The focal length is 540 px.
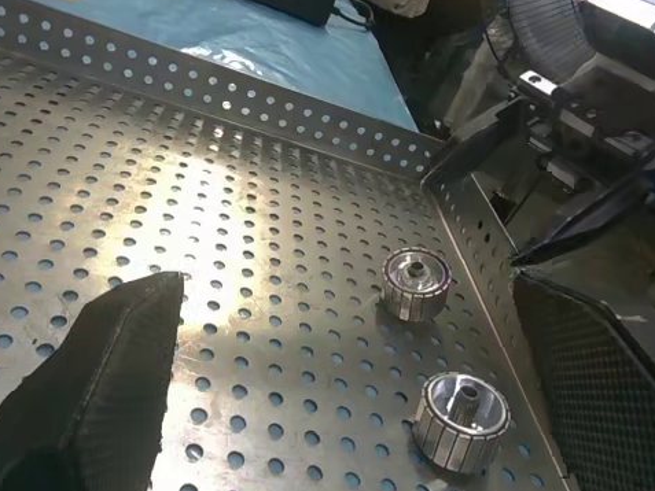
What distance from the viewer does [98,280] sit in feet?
0.754

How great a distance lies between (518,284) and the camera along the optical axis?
10.6cm

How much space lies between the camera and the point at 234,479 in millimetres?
182

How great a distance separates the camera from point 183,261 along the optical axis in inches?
10.30

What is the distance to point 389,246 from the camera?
0.344m

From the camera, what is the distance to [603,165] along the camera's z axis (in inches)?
11.70

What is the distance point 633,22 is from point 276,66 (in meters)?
0.378

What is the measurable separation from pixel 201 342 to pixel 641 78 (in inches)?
9.71

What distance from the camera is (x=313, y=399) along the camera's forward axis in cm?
22.2

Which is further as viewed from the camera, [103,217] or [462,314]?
[462,314]

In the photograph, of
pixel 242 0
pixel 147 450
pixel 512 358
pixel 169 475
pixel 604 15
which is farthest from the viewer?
pixel 242 0

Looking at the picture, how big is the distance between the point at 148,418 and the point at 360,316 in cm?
20.1

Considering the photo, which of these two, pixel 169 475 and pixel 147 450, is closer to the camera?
pixel 147 450

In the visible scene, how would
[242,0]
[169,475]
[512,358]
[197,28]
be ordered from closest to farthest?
[169,475]
[512,358]
[197,28]
[242,0]

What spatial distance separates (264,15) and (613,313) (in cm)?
70.2

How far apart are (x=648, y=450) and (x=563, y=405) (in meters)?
0.018

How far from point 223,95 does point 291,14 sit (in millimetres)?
414

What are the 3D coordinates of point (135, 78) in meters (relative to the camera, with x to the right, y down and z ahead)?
(-0.140, -0.121, 0.382)

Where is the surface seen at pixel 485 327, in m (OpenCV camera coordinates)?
(0.089, 0.047, 0.317)

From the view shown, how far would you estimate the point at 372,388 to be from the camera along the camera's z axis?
0.793ft

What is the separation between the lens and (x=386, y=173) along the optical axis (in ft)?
1.431

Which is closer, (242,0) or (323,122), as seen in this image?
(323,122)

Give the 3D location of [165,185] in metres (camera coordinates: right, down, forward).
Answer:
(-0.094, -0.035, 0.306)
